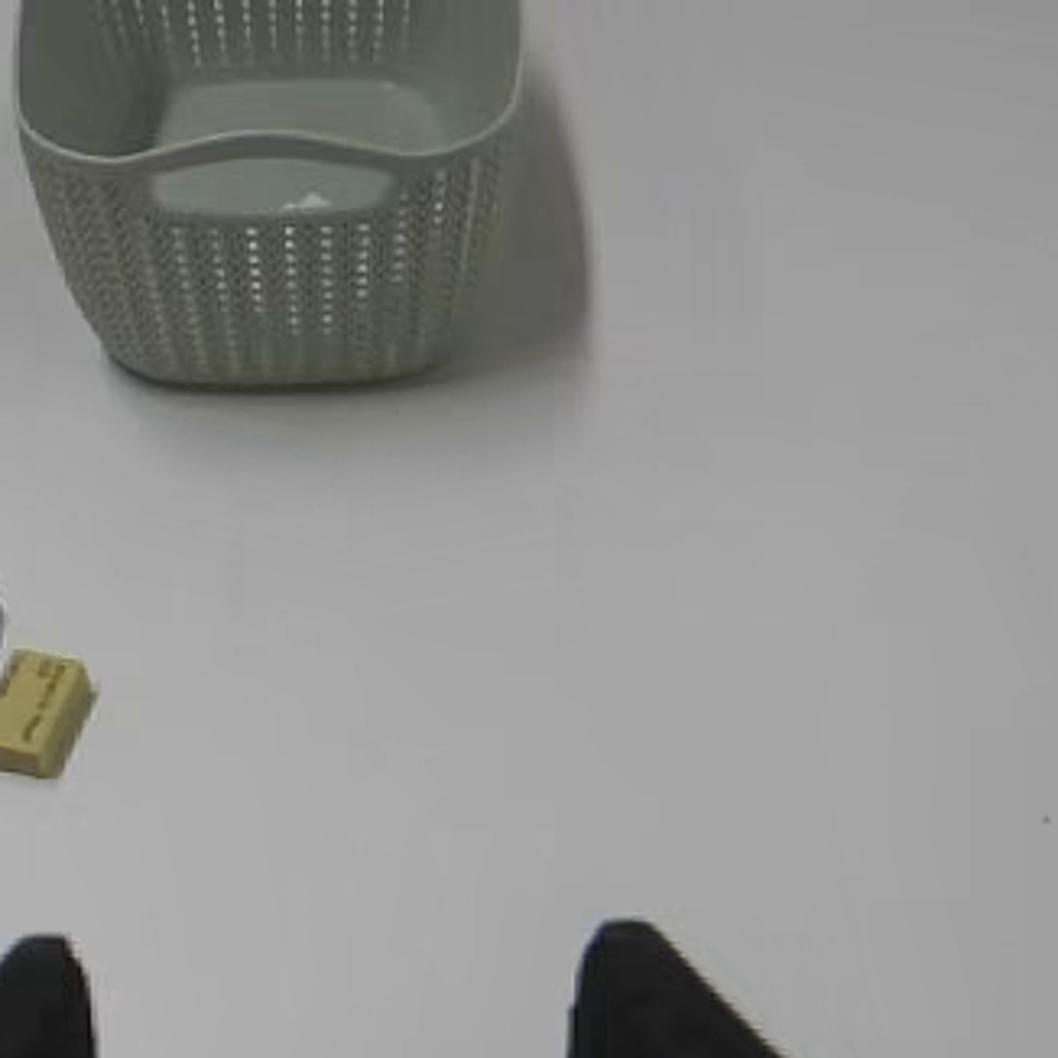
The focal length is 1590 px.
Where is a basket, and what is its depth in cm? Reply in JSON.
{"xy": [264, 274], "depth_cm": 45.0}
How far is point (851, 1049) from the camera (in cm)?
35.9
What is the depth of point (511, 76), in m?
0.474
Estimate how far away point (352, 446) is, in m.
0.484
